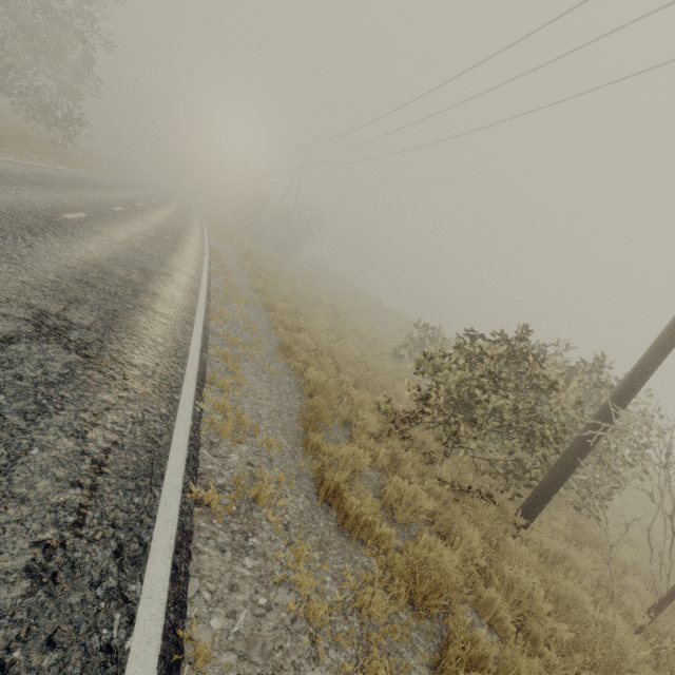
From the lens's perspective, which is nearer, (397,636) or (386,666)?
(386,666)

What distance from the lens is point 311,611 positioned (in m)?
2.71

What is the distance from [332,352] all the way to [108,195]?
13.7m

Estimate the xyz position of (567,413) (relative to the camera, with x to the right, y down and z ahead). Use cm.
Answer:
(505, 167, 739)

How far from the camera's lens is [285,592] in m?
2.84

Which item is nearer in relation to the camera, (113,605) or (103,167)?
(113,605)

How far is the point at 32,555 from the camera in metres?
2.03

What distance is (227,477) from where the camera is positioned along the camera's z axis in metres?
3.66

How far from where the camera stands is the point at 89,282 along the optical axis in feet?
19.2

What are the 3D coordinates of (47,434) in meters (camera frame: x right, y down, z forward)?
(-2.41, 0.80, 2.80)

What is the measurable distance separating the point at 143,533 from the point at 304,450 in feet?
8.54

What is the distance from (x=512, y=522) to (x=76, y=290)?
8003 mm

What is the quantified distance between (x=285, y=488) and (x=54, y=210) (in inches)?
380

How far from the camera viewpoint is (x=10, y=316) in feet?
12.7

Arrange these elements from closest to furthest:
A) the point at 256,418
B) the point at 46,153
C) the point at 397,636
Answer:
the point at 397,636 < the point at 256,418 < the point at 46,153

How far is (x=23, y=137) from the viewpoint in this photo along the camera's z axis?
17938mm

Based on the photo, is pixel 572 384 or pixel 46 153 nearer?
pixel 572 384

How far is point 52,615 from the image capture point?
1.84 m

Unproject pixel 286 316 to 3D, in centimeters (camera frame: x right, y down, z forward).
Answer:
(-154, -62, 1014)

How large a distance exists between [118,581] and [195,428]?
6.28ft

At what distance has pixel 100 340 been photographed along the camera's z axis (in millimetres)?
4457

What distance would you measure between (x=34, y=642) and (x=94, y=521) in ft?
2.44

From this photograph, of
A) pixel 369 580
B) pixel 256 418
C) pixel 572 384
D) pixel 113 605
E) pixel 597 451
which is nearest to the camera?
pixel 113 605
